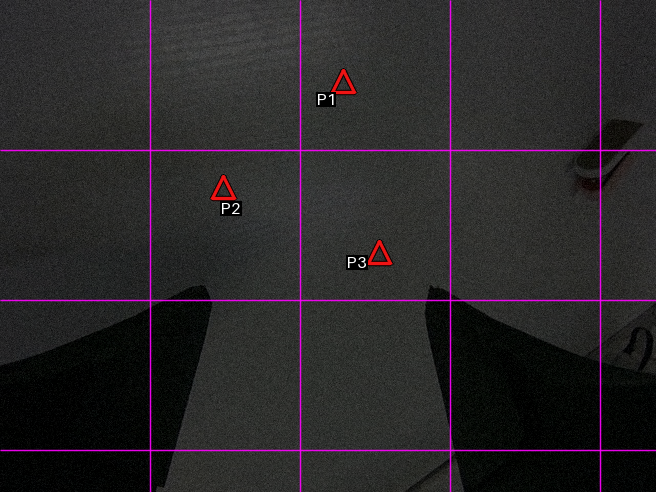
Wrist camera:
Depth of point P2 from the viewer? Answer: Point P2 sits about 7.2 inches away.
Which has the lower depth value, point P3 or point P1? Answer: Going with point P1.
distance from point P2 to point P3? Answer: My estimate is 4.3 inches.
